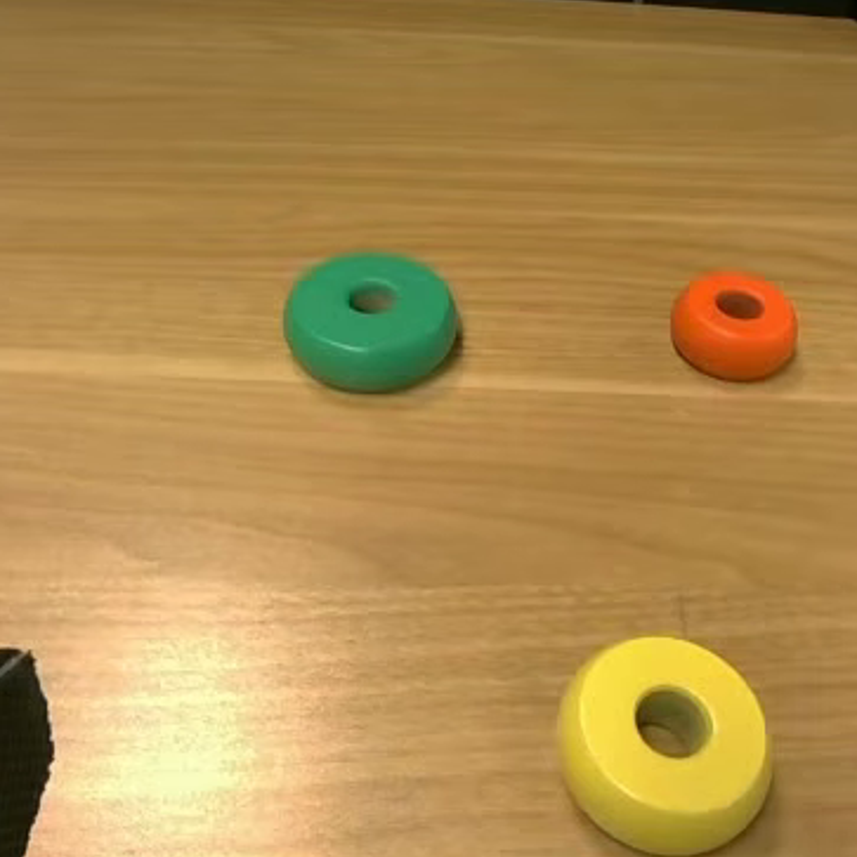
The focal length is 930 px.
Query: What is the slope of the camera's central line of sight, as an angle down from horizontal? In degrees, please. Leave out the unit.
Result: 46
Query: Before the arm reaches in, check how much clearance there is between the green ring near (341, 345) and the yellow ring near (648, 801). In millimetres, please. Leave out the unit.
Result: 115
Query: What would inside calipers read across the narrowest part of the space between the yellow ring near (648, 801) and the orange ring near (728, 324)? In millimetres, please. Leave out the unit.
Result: 119
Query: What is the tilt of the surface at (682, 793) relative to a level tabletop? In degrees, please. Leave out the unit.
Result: 3
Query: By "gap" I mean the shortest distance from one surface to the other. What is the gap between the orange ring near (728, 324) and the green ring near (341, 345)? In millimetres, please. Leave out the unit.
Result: 76
